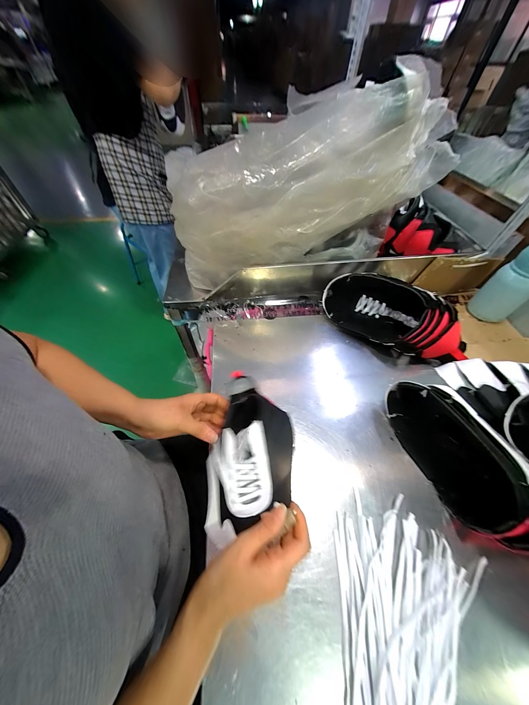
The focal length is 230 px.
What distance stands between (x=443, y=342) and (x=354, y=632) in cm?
45.5

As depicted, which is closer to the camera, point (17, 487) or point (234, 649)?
point (17, 487)

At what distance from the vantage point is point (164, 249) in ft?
3.605

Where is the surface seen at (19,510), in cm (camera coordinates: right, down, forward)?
(-16.2, 10.4, 15.0)

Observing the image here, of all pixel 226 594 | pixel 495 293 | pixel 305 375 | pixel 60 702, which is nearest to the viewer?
pixel 60 702

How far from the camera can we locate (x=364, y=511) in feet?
1.059

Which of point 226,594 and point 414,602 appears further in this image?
point 414,602

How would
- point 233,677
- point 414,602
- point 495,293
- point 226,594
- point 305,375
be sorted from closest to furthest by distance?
point 226,594 → point 233,677 → point 414,602 → point 305,375 → point 495,293

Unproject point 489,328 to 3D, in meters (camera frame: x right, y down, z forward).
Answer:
(0.542, -0.059, 0.548)

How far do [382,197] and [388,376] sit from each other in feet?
1.196

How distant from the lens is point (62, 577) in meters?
0.150

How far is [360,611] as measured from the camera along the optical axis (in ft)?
0.864

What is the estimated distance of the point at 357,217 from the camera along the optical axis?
1.503ft

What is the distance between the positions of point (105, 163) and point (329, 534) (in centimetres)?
134.1

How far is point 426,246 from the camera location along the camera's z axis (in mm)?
605

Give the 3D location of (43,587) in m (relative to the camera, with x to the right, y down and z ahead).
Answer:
(-0.138, 0.146, 0.142)

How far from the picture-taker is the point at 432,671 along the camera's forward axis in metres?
0.237

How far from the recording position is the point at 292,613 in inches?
10.59

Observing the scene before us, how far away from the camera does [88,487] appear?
0.183 meters

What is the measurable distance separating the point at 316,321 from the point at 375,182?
286 millimetres

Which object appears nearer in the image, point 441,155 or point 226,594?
point 226,594

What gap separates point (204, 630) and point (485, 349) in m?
0.676

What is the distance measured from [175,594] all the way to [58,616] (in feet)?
0.796
